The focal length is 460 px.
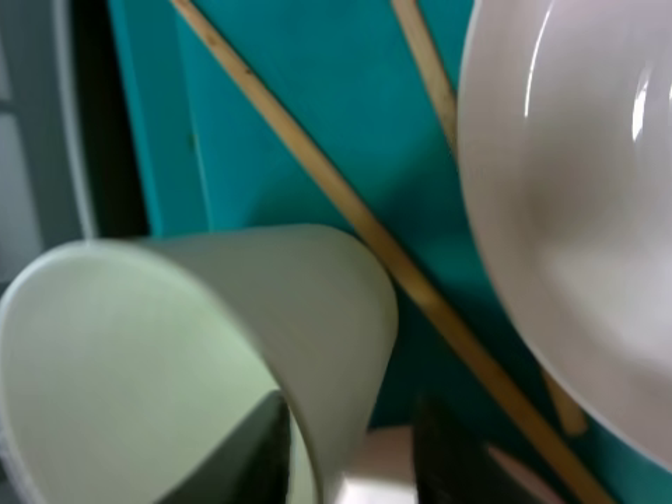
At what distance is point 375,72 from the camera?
13.8cm

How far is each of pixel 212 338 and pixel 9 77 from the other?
0.10 metres

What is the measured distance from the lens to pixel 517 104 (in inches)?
4.54

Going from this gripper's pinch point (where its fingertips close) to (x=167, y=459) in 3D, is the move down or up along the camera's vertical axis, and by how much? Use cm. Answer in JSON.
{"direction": "down", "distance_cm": 2.2}

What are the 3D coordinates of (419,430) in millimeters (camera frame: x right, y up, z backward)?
(17, -35, -89)

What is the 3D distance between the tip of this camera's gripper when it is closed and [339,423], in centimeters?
0.7

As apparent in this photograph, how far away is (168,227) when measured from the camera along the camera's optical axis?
0.562ft

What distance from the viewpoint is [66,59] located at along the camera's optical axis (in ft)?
0.49

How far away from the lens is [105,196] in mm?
160

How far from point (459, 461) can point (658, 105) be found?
99mm

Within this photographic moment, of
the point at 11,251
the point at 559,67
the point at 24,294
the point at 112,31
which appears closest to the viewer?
the point at 24,294

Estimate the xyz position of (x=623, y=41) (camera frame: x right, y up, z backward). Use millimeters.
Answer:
(70, 51, -107)

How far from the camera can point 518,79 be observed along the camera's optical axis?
0.374 ft

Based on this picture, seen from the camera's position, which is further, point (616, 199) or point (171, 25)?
point (171, 25)

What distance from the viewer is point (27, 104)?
0.14 meters

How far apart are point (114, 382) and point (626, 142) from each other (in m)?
0.14

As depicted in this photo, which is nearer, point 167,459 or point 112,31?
point 167,459

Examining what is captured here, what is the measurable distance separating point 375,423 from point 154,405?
7.4 cm

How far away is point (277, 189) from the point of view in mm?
159

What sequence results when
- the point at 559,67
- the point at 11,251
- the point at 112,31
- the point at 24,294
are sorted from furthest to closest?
1. the point at 112,31
2. the point at 11,251
3. the point at 559,67
4. the point at 24,294

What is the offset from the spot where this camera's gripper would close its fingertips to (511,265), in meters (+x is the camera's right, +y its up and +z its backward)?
(0.043, 0.031, -0.021)

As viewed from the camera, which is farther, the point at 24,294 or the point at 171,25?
the point at 171,25

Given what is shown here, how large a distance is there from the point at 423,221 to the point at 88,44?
0.419 feet

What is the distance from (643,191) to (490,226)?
39 mm

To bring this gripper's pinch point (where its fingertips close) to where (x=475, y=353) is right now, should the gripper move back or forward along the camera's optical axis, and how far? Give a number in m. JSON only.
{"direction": "forward", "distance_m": 0.044}

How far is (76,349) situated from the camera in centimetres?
10.8

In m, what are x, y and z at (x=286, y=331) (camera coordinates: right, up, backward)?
(-0.009, -0.015, -0.085)
